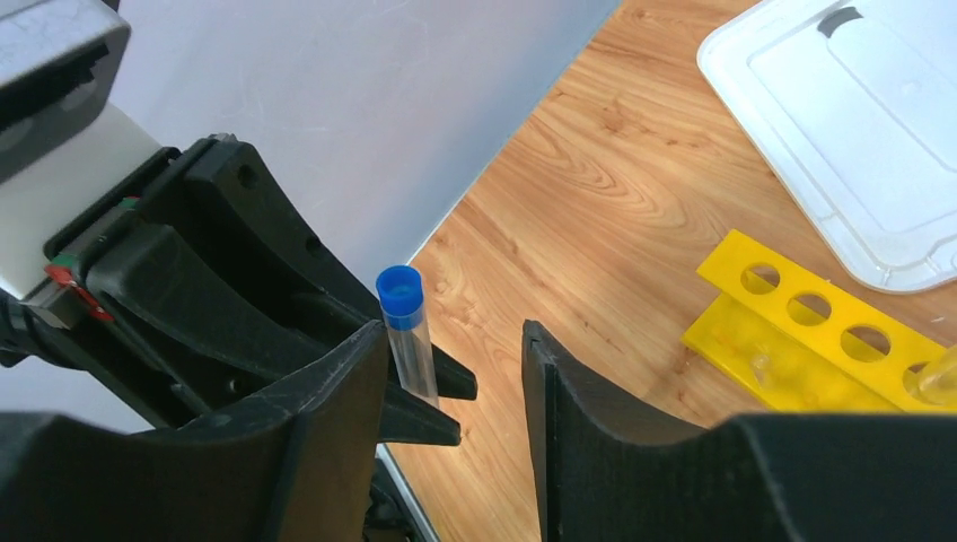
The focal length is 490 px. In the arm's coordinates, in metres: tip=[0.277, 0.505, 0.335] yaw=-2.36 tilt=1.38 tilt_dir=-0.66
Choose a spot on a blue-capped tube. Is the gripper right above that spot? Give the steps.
Blue-capped tube: pixel (400, 279)
Going straight down, the gripper lands at: (454, 331)
Error right in the picture ≈ -0.003 m
Error up in the picture ≈ 0.008 m
Picture right, in the arm's axes = (cos(yaw), sin(yaw)) = (cos(-2.36), sin(-2.36)) = (-0.710, -0.704)
Picture up, in the arm's axes = (-sin(yaw), cos(yaw)) = (0.704, -0.710)
Move = error right × picture right + error up × picture up = -0.003 × (-0.710, -0.704) + 0.008 × (0.704, -0.710) = (0.008, -0.004) m
New position = tip + move = (0.277, 0.505) + (0.008, -0.004) = (0.285, 0.501) m
Length of the move = √(0.008² + (-0.004)²) = 0.009 m
Lined up (within 0.02 m)? 0.009 < 0.02, so yes
